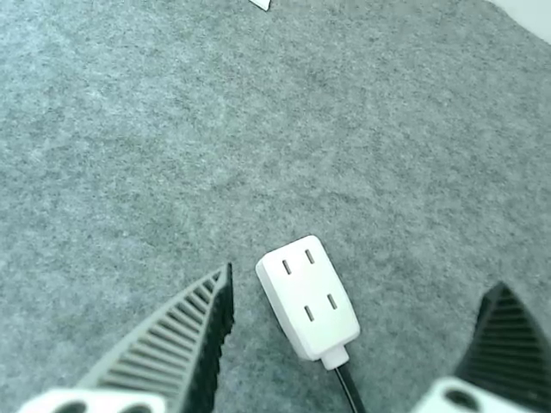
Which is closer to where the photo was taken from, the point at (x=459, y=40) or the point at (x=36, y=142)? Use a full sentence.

In the depth comparison of the point at (x=459, y=40) and the point at (x=36, y=142), the closer one is the point at (x=36, y=142).

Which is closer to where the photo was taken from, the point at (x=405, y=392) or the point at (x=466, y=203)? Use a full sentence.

In the depth comparison of the point at (x=405, y=392) and the point at (x=466, y=203), the closer one is the point at (x=405, y=392).

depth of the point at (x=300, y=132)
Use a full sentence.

The camera depth at the point at (x=300, y=132) is 17.7 centimeters.

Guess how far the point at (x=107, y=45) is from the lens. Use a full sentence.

The camera sees the point at (x=107, y=45) at a depth of 16.8 centimeters.

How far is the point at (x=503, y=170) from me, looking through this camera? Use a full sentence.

The distance from the camera to the point at (x=503, y=170) is 19.5 centimeters.

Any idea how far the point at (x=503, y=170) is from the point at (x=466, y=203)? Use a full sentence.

distance from the point at (x=503, y=170) to the point at (x=466, y=203) is roughly 3.3 centimeters

